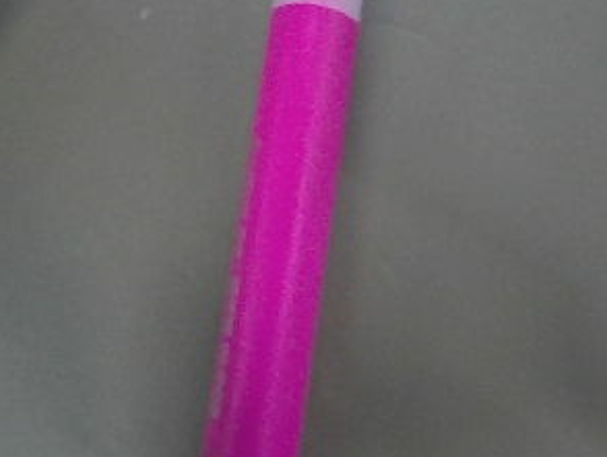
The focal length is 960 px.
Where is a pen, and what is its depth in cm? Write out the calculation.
Pixel: (267, 348)
Edge pixels: (246, 199), (331, 212)
Span in pixels = sqrt((331 - 246)^2 + (212 - 199)^2) = 86 px
True span ≈ 1.4 cm
Depth = focal length * true span / span in pixels = 960 * 1.4 / 86 = 15.6 cm
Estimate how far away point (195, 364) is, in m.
0.166
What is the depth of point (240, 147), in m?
0.170
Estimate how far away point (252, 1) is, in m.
0.173
